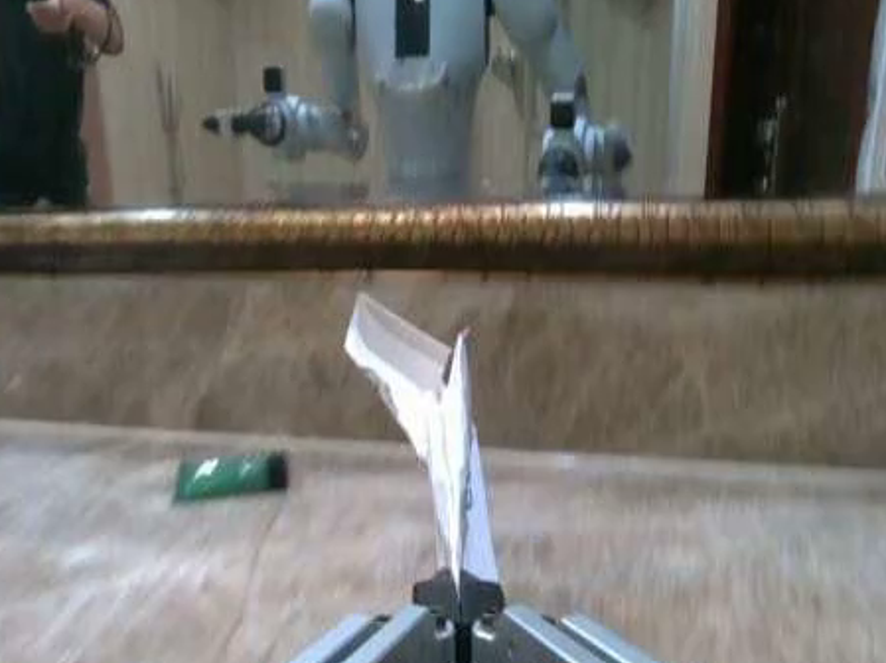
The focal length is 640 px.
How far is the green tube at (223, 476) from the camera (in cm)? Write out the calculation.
Actual size ≈ 9.7 cm
Endpoints: (178, 482), (286, 470)
Size in pixels = sqrt((286 - 178)^2 + (482 - 470)^2) = 109 px
Depth = focal length * actual size / size in pixels = 640 * 9.7 / 109 = 57.0 cm
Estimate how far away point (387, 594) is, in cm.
45.0
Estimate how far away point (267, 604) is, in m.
0.447
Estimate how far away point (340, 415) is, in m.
0.637
